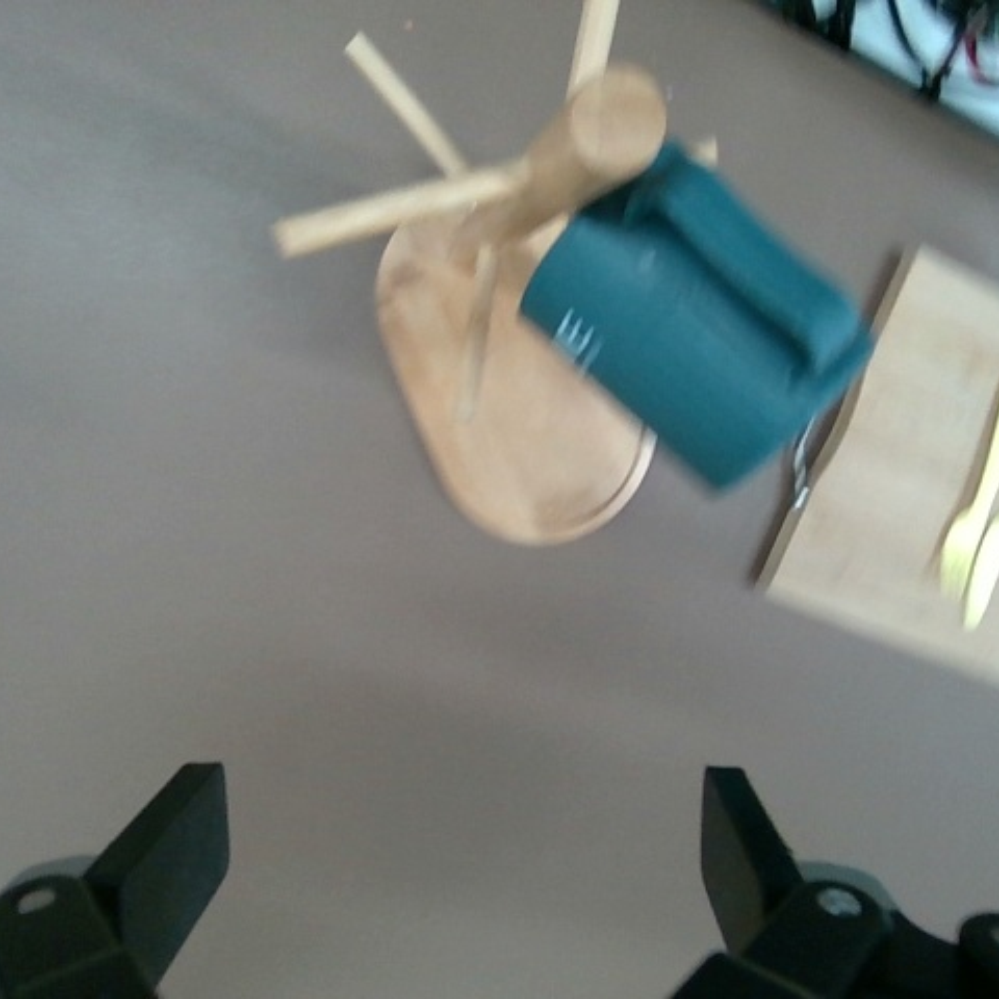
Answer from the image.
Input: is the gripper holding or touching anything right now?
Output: no, its fingers are open with nothing between them.
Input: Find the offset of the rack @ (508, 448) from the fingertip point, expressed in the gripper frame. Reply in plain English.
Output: In gripper coordinates, the offset from the fingertips to the rack @ (508, 448) is 1 centimetre to the right, 7 centimetres up and 33 centimetres forward.
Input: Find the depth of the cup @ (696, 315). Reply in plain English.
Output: In this image, the depth of the cup @ (696, 315) is roughly 24 centimetres.
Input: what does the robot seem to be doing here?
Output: it looks like it's either hanging a mug on a wooden stand or taking it off, though a single photo doesn't show which.
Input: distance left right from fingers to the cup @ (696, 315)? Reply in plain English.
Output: The horizontal offset in the image from the tool tip to the cup @ (696, 315) is 6 centimetres to the right.
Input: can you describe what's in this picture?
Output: a teal mug hangs on a wooden mug tree on a grey surface, with a wooden board or tray holding gold-coloured cutlery to the right and two black gripper fingers at the bottom.
